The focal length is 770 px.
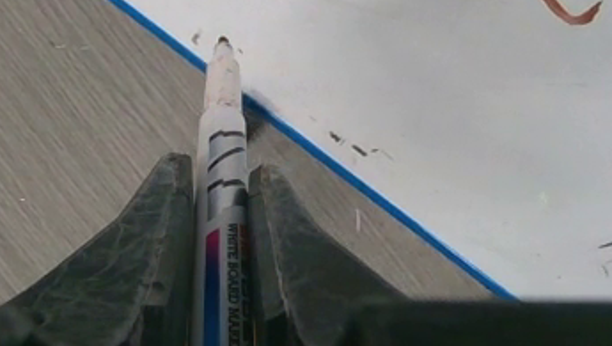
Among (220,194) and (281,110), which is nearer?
(220,194)

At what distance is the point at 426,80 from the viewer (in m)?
0.243

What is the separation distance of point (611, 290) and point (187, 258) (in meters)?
0.195

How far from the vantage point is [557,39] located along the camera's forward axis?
0.205 metres

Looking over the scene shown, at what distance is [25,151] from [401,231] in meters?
0.170

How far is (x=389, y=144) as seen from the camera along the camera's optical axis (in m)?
0.276

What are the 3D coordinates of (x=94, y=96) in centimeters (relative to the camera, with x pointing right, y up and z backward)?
(-9.4, 3.4, -33.2)

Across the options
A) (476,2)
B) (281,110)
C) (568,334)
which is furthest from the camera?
(281,110)

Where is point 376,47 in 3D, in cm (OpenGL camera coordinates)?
(2.2, 4.0, -24.2)

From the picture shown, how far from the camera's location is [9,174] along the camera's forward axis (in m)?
0.342

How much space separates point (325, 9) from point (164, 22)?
7.9 cm

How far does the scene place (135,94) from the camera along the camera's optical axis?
0.331 m

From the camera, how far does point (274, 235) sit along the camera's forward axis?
104 millimetres

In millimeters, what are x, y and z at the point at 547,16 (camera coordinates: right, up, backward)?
(62, 41, -201)

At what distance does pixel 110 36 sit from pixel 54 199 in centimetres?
7.9

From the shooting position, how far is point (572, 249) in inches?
10.42

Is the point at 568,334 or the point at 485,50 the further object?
the point at 485,50

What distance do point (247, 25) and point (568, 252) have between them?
0.133 metres

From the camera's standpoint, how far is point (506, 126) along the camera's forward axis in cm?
23.8

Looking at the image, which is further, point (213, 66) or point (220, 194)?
point (213, 66)

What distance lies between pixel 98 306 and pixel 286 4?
0.607ft

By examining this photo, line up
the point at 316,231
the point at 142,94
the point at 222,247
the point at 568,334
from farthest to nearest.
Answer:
the point at 142,94 > the point at 222,247 > the point at 316,231 > the point at 568,334

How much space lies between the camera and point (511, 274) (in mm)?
295
